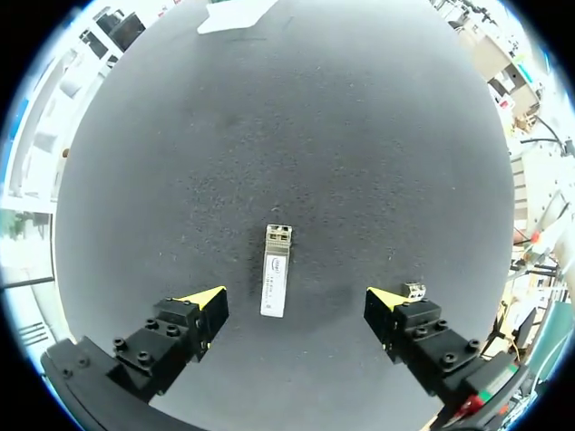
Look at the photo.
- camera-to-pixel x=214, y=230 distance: 114 millimeters
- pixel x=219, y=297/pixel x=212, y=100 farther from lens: Pixel x=212, y=100
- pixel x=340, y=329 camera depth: 104 millimeters
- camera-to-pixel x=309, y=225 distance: 112 millimeters
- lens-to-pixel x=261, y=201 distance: 114 millimeters
